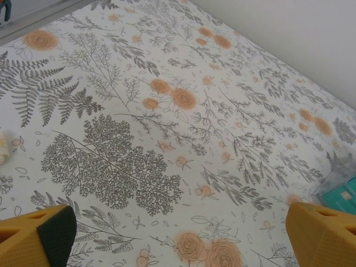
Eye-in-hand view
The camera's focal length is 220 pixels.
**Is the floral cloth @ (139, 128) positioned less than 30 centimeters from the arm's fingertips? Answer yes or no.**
yes

